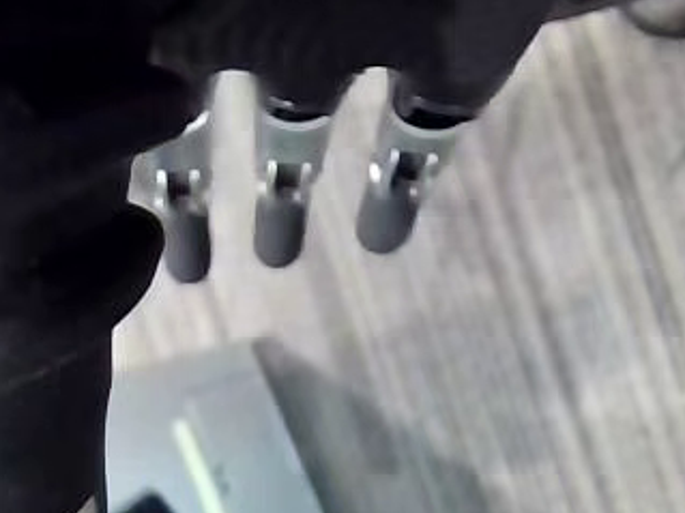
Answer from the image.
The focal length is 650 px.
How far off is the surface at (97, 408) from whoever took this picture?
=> The camera is 0.067 m from the surface at (97, 408).
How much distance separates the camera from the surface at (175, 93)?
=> Depth: 0.062 m.
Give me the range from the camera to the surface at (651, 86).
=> 0.539 m or so.
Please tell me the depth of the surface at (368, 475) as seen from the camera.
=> Roughly 0.641 m.
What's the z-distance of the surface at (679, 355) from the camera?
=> 0.559 m from the camera.
